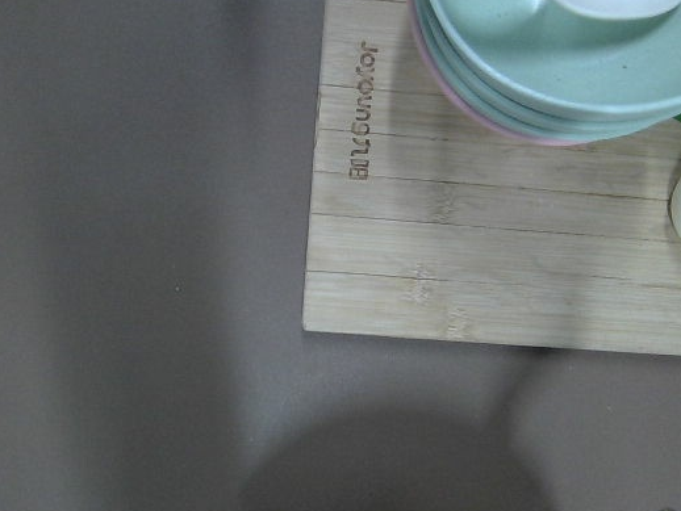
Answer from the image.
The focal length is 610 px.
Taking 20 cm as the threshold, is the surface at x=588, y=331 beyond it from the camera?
Yes

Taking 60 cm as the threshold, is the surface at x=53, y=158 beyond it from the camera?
No

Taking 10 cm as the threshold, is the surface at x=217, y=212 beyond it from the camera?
Yes

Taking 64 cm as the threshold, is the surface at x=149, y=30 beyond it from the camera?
No

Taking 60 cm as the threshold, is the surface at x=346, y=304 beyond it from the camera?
No

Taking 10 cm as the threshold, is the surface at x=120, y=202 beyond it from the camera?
Yes

